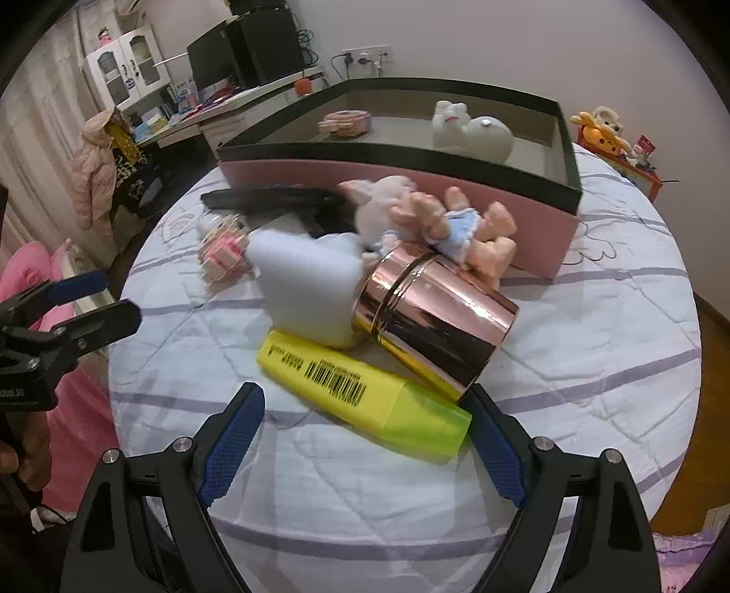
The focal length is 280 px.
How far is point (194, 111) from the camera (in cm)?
96.1
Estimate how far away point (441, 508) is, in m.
0.085
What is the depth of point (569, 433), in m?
0.089
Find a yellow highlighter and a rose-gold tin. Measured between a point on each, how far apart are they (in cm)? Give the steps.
Yellow highlighter: pixel (378, 402), depth ≈ 10.3 cm
Rose-gold tin: pixel (442, 322), depth ≈ 9.3 cm
Gap across the image ≈ 3.7 cm
Depth gap = 10.3 - 9.3 = 1.0 cm
Distance = √(gap across the image² + depth gap²) = √(3.7² + 1.0²) = 3.8 cm
